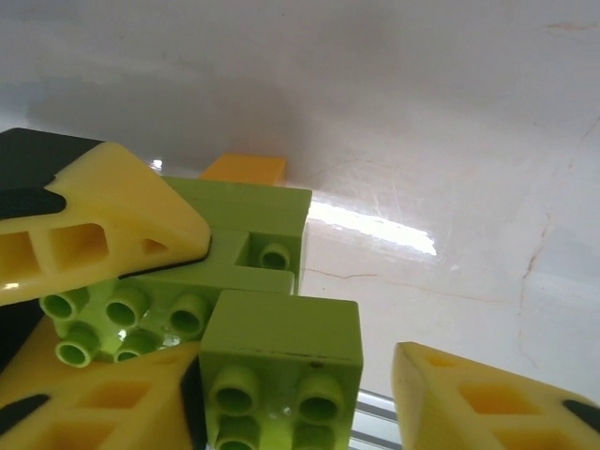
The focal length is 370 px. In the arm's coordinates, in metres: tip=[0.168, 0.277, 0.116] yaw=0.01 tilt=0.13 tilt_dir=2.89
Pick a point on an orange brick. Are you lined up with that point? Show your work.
Orange brick: pixel (244, 169)
Spot straight below the gripper: (303, 356)
Gap right in the image ≈ -0.037 m
Gap up in the image ≈ 0.022 m
Image right, in the arm's axes = (cos(yaw), sin(yaw)) = (cos(0.01), sin(0.01)) = (1.000, 0.010)
Image up, in the arm's axes = (-sin(yaw), cos(yaw)) = (-0.010, 1.000)
Move = gap right × image right + gap up × image up = -0.037 × (1.000, 0.010) + 0.022 × (-0.010, 1.000) = (-0.037, 0.022) m
Target = tip + move = (0.168, 0.277) + (-0.037, 0.022) = (0.131, 0.299) m
Length of the move = √((-0.037)² + 0.022²) = 0.043 m
Lined up (within 0.02 m)? 0.043 ≥ 0.02, so no
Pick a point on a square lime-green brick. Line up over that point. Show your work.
Square lime-green brick: pixel (281, 352)
Spot straight below the gripper: (303, 356)
Gap right in the image ≈ -0.002 m
Gap up in the image ≈ 0.018 m
Image right, in the arm's axes = (cos(yaw), sin(yaw)) = (cos(0.01), sin(0.01)) = (1.000, 0.010)
Image up, in the arm's axes = (-sin(yaw), cos(yaw)) = (-0.010, 1.000)
Move = gap right × image right + gap up × image up = -0.002 × (1.000, 0.010) + 0.018 × (-0.010, 1.000) = (-0.002, 0.018) m
Target = tip + move = (0.168, 0.277) + (-0.002, 0.018) = (0.166, 0.295) m
Length of the move = √((-0.002)² + 0.018²) = 0.018 m
Lined up to begin with (within 0.02 m)? 0.018 < 0.02, so yes
